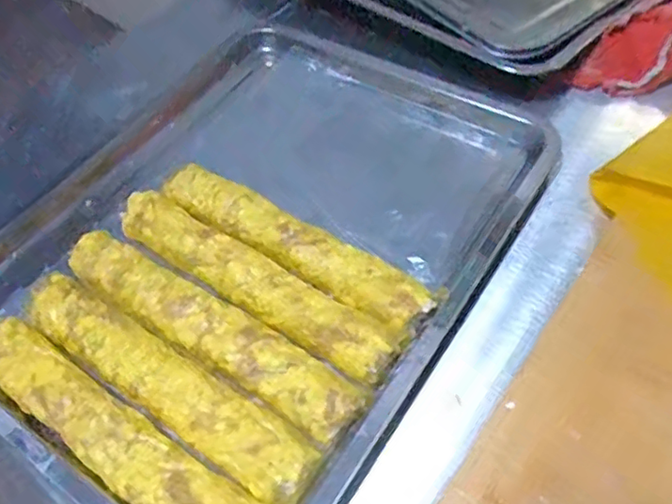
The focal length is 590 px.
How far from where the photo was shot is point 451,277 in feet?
1.40

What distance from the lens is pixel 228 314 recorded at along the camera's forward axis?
38.6 centimetres

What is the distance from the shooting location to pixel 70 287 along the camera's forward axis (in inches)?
15.75

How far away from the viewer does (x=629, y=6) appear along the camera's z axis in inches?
22.26

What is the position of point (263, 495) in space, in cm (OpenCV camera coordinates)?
(-4.0, 13.3, 32.5)

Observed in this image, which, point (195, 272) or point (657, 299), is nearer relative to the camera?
point (657, 299)

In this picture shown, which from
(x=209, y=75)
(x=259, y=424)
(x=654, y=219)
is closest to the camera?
(x=259, y=424)

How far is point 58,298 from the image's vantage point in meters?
0.39

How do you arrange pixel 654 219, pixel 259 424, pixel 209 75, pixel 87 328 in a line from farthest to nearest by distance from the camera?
pixel 209 75
pixel 654 219
pixel 87 328
pixel 259 424

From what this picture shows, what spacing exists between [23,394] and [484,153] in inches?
14.93

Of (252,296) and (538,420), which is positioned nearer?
(538,420)

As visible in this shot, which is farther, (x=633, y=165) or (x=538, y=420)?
(x=633, y=165)

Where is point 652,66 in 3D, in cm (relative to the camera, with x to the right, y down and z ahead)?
(28.2, -16.6, 54.5)

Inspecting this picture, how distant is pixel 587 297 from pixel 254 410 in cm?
22.3

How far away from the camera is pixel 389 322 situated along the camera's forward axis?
38.7 cm

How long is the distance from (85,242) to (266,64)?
261mm

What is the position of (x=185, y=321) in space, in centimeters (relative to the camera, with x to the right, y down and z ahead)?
(-9.9, 4.5, 38.7)

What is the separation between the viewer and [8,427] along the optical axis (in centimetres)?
35.0

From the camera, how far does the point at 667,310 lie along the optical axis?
0.38 m

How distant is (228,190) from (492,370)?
229mm

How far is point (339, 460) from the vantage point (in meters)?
0.34

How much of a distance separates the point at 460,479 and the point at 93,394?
0.22 meters

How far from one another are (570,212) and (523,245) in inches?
1.70
